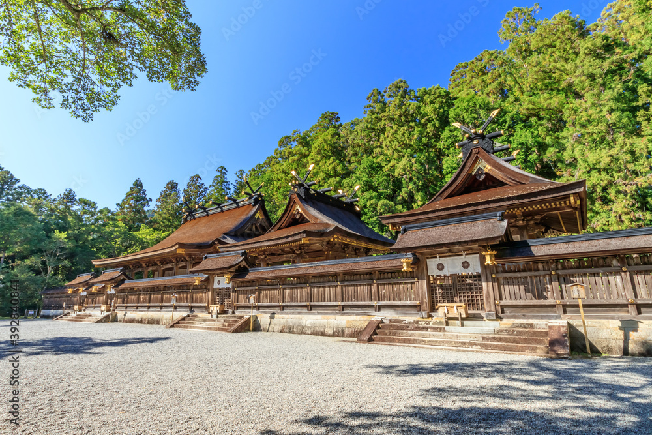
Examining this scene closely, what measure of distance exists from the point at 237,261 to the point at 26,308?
3210 centimetres

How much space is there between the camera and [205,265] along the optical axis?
17375 millimetres

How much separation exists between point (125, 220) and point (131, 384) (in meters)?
57.6

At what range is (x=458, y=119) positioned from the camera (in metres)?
29.7

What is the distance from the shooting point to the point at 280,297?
14.9 meters

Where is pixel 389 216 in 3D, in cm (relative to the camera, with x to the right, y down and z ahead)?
(280, -6, 1396)

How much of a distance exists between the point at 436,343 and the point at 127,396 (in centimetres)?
792

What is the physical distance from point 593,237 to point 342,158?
29.2 meters

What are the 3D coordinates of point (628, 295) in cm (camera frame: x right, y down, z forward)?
(803, 208, 841)

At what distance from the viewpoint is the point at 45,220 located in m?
39.2

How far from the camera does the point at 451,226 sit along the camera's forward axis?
11.3 metres

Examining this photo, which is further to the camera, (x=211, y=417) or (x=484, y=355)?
(x=484, y=355)

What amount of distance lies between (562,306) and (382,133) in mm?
27397

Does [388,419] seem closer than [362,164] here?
Yes

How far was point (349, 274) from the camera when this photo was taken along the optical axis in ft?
43.5

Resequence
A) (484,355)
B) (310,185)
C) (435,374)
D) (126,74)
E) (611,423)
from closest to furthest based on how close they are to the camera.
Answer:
(611,423) < (435,374) < (484,355) < (126,74) < (310,185)

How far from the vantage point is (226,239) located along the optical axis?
888 inches

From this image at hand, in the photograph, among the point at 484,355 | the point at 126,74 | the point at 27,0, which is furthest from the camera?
the point at 126,74

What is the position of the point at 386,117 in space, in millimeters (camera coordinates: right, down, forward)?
(6112, -10175, 32094)

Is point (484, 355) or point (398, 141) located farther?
point (398, 141)

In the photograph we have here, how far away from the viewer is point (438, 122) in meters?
31.0

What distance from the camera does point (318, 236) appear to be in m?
15.6

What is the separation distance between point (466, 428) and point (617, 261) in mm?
8221
